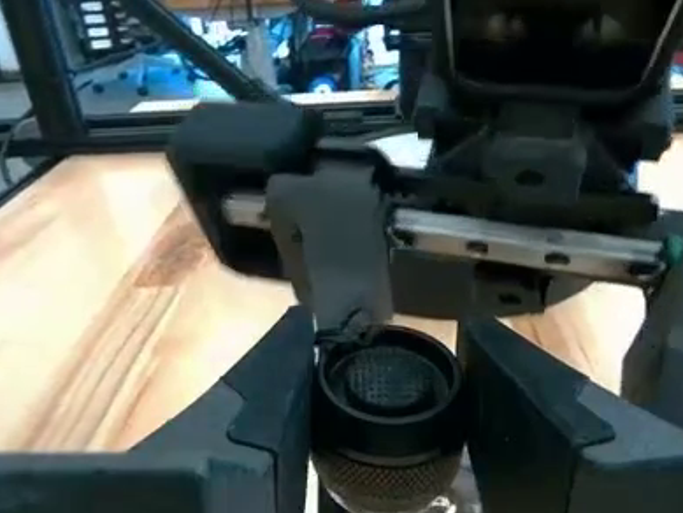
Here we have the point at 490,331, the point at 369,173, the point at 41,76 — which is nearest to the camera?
the point at 490,331

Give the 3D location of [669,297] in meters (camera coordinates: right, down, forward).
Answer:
(0.078, 0.010, 0.133)

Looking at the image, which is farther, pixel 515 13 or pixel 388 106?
pixel 388 106

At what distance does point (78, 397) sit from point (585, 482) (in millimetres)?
262

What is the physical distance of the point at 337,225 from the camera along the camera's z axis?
15.8 centimetres

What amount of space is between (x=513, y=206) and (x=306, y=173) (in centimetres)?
5.8

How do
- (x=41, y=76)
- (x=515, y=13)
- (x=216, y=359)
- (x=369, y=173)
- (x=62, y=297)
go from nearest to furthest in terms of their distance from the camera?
(x=515, y=13), (x=369, y=173), (x=216, y=359), (x=62, y=297), (x=41, y=76)

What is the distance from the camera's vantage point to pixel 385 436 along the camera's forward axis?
0.289 ft

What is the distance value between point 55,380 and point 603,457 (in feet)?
0.930

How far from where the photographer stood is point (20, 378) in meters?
0.286

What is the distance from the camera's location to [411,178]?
0.165 meters

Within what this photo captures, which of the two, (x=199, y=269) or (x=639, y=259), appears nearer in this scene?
(x=639, y=259)

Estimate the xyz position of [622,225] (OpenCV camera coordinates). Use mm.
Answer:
(73, -8, 147)

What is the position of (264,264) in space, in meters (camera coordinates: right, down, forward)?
(-0.024, 0.002, 0.175)

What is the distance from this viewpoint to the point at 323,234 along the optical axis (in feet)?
0.516

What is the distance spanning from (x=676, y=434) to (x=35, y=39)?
590 mm

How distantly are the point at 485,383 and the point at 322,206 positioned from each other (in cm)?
8.1

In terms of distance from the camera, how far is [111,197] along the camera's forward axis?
18.66 inches

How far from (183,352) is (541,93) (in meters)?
0.223

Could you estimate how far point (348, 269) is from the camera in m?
0.160

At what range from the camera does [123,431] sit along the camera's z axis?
251mm

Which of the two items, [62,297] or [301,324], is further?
[62,297]

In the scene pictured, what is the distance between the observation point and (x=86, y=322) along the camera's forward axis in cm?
32.4
